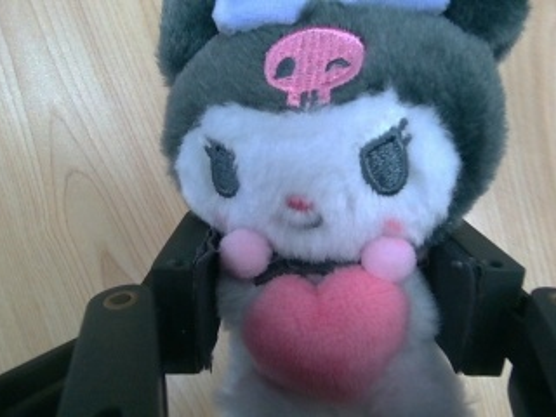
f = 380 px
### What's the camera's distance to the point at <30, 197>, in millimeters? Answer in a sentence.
The point at <30, 197> has a depth from the camera of 184 mm.

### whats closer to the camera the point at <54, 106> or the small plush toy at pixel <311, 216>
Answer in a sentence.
Between the point at <54, 106> and the small plush toy at pixel <311, 216>, the lens is nearest to the small plush toy at pixel <311, 216>.

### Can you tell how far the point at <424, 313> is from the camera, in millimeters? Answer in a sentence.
The camera is separated from the point at <424, 313> by 80 mm.

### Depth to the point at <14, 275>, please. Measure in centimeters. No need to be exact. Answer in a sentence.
The camera sees the point at <14, 275> at a depth of 19 cm.

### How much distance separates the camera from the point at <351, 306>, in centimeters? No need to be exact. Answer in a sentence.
The point at <351, 306> appears at a camera distance of 7 cm.

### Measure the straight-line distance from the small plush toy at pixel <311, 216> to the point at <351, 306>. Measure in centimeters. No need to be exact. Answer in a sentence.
distance from the small plush toy at pixel <311, 216> to the point at <351, 306> is roughly 2 cm

